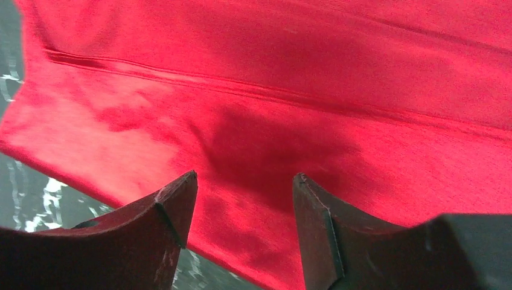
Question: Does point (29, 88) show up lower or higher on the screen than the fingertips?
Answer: Higher.

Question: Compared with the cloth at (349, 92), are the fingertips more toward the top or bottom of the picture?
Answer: Bottom.

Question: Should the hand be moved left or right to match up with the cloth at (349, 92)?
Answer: Right.

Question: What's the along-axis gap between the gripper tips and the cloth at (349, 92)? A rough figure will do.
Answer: 1in.

